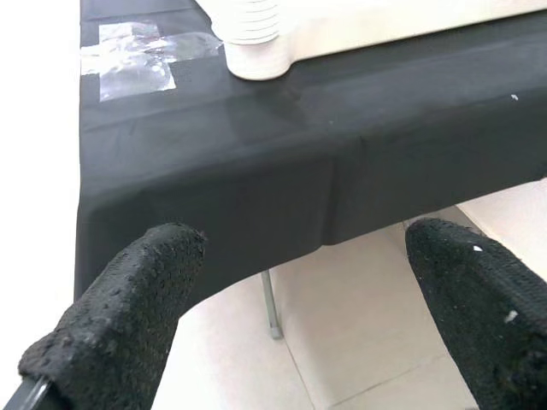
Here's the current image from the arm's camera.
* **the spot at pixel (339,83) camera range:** 27.8 centimeters
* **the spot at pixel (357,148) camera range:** 25.0 centimeters
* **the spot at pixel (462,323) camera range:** 7.5 centimeters
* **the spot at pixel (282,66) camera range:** 27.5 centimeters
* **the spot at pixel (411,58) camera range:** 30.5 centimeters
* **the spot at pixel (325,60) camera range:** 29.9 centimeters
